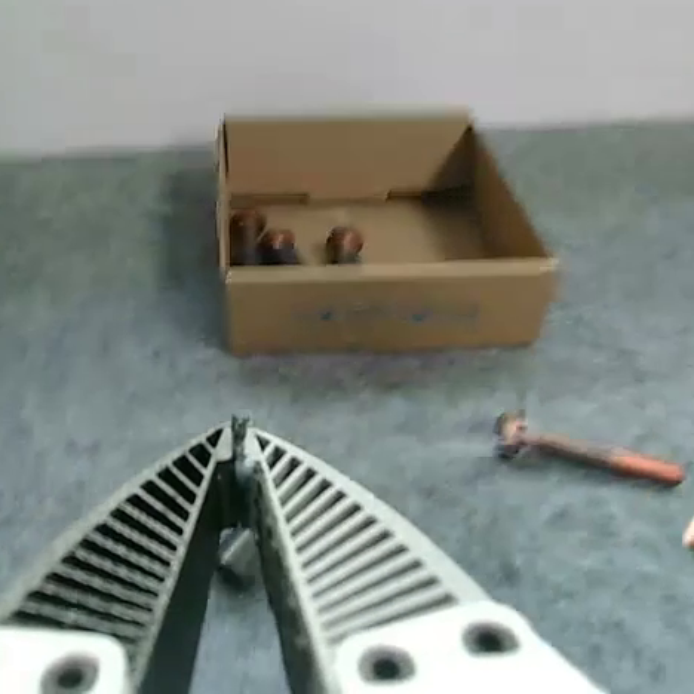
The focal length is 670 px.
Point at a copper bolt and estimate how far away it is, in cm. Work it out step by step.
Location: (620, 460)
Edges: (495, 432), (675, 462)
Apparent size = √((675 − 495)² + (462 − 432)²) = 182 px
Real size ≈ 7.6 cm
Distance from the camera = focal length × real size / apparent size = 670 × 7.6 / 182 = 28.0 cm
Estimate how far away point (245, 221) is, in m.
0.384
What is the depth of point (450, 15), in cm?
44.4
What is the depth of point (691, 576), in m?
0.248
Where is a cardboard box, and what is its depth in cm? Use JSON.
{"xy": [454, 272], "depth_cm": 29.7}
